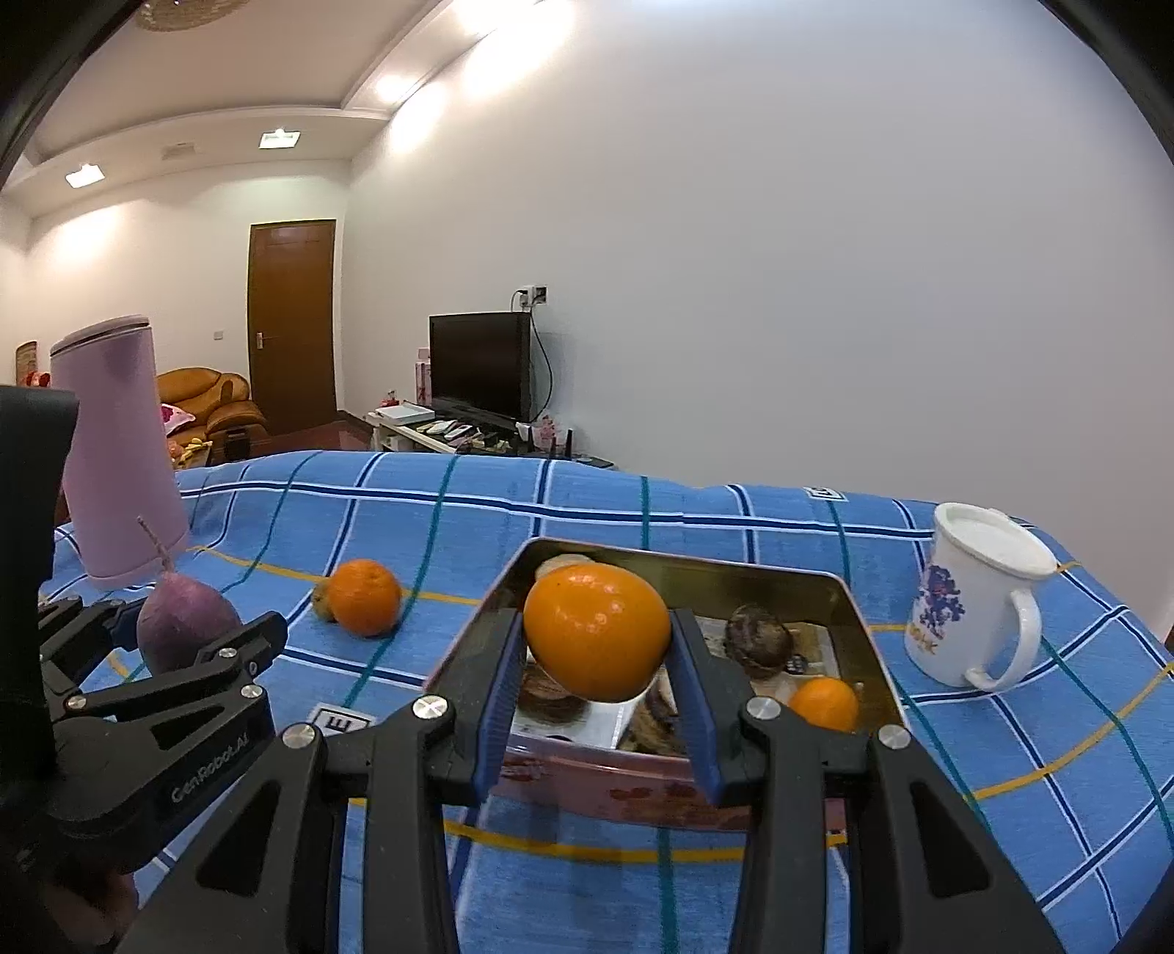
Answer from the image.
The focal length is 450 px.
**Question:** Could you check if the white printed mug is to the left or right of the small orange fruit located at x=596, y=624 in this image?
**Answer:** right

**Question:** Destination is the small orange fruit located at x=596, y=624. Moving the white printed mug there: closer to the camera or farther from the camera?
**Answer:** closer

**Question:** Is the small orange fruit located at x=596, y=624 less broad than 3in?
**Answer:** yes

